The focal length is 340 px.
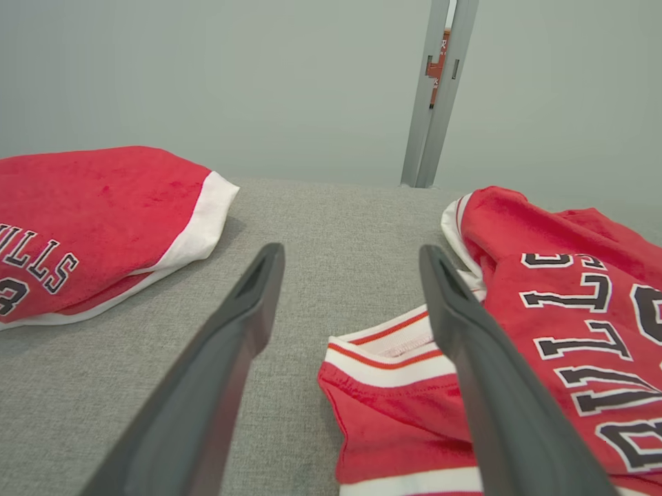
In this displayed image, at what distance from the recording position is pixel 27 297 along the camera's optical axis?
197mm

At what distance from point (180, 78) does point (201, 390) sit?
716 millimetres

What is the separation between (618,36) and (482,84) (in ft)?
0.85

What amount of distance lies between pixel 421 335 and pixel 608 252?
165 mm

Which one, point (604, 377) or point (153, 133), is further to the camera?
point (153, 133)

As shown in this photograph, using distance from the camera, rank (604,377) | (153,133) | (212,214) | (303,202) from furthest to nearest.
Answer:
(153,133), (303,202), (212,214), (604,377)

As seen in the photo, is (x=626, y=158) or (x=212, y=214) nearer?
(x=212, y=214)

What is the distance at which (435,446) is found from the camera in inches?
6.13

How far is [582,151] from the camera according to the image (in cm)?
69.8

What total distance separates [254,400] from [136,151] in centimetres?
24.2

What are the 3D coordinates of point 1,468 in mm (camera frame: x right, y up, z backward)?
(-160, -108, -159)

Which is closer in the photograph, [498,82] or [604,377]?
[604,377]

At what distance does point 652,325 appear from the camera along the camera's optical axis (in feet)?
0.65

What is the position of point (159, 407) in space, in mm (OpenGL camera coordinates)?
(-30, -28, -59)

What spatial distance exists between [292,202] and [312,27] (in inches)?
15.67

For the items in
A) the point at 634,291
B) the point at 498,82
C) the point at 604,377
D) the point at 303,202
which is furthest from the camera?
the point at 498,82

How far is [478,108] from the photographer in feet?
2.15

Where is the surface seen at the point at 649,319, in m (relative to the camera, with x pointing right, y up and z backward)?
(0.200, -0.046, -0.199)

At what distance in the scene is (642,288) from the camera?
207 millimetres

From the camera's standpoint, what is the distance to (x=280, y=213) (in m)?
0.35

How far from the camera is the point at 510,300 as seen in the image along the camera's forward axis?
209mm

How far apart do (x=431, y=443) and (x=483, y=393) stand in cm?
11.3

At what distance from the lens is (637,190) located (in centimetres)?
74.8
